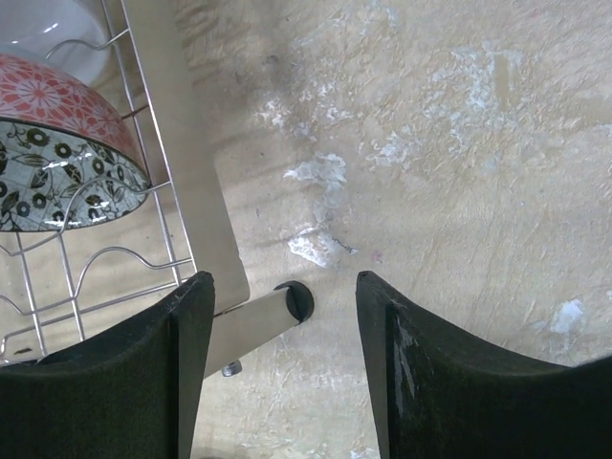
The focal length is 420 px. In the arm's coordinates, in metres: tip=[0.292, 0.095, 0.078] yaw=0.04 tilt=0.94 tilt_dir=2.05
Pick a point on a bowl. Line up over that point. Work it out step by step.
Bowl: at (3, 141)
Where the gripper would land: (353, 257)
Offset right in the image ≈ -0.164 m
Offset up in the image ≈ 0.060 m
Image right, in the arm's axes = (cos(yaw), sin(yaw)) = (cos(0.04), sin(0.04)) = (0.999, 0.040)
Image up, in the arm's axes = (-sin(yaw), cos(yaw)) = (-0.040, 0.999)
Move = offset right · image right + offset up · image up = -0.164 · (0.999, 0.040) + 0.060 · (-0.040, 0.999) = (-0.166, 0.053) m
Goal = tip + move = (0.292, 0.095) + (-0.166, 0.053) = (0.126, 0.148) m
Length of the move = √((-0.166)² + 0.053²) = 0.174 m
Lined up before moving (within 0.02 m)? 0.174 ≥ 0.02, so no
